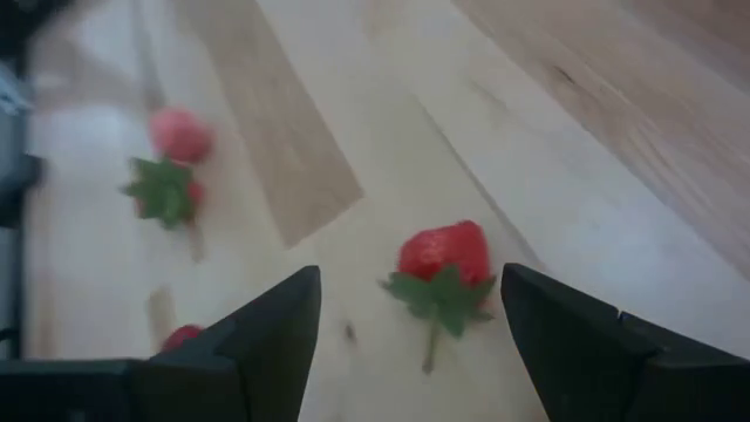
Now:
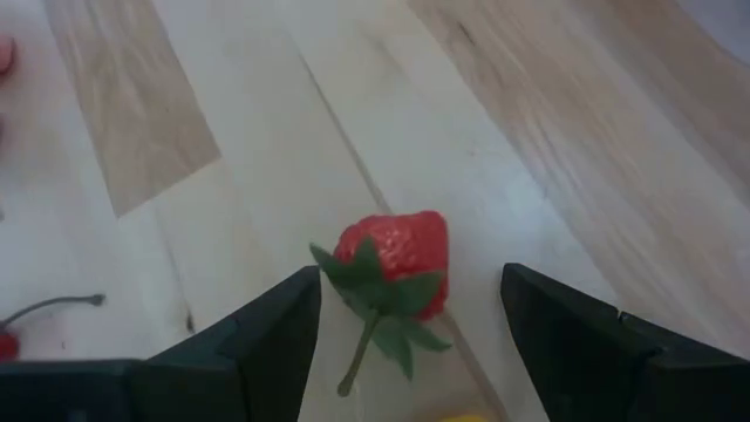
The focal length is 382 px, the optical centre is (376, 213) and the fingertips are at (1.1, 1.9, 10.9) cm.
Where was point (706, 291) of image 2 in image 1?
out of view
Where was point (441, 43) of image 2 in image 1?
[542, 85]
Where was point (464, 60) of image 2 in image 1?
[566, 96]
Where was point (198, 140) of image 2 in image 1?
[346, 185]
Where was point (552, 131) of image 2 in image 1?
[662, 146]
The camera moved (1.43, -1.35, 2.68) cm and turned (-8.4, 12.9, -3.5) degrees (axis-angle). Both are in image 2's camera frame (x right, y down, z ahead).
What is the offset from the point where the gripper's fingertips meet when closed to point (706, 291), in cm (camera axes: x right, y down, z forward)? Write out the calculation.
In image 1: out of view, so can't triangulate
Estimated depth ≈ 10.4 cm
Right of the camera = (x − centre x) × depth / focal length = (706 − 376) × 10.4 / 382 = 9.0 cm
Down from the camera = (y − centre y) × depth / focal length = (291 − 213) × 10.4 / 382 = 2.1 cm
From the fingertips = (right, down, depth) − fingertips = (9.0, 2.1, 10.4) − (1.1, 1.9, 10.9) = (7.9, 0.2, -0.5) cm
Between the fingers? no
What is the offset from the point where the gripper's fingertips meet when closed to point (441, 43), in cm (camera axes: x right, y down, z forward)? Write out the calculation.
In image 1: (542, 85)
Lens distortion: small
Without the rotation = (542, 85) rotated by (8.4, -12.9, 3.5) degrees = (463, 39)
Disparity in x = 463 − 441 = 22 px
Pixels from centre = 463 − 376 = 87 px
Depth = (focal length × move right − pixels from centre × move ahead) / disparity = (382 × 1.43 − 87 × 2.68) / 22 = (546.26 − 233.16) / 22 = 313.1 / 22 = 14.2 cm
Right of the camera = (x − centre x) × depth / focal length = (441 − 376) × 14.2 / 382 = 2.4 cm
Down from the camera = (y − centre y) × depth / focal length = (43 − 213) × 14.2 / 382 = -6.3 cm
From the fingertips = (right, down, depth) − fingertips = (2.4, -6.3, 14.2) − (1.1, 1.9, 10.9) = (1.3, -8.2, 3.3) cm
Between the fingers? no
